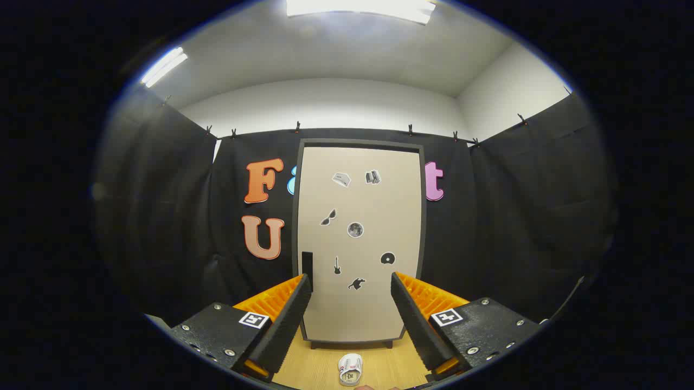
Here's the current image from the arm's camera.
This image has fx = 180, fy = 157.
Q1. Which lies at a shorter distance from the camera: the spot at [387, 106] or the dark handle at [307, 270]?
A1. The dark handle at [307, 270].

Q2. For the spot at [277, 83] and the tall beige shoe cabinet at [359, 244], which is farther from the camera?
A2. The spot at [277, 83].

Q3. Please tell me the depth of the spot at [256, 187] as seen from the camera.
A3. Around 98.8 centimetres.

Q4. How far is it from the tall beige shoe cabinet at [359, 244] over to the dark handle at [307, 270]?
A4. Around 16.2 centimetres.

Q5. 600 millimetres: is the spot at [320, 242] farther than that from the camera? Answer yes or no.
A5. No.

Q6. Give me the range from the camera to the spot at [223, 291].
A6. Around 81.8 centimetres.

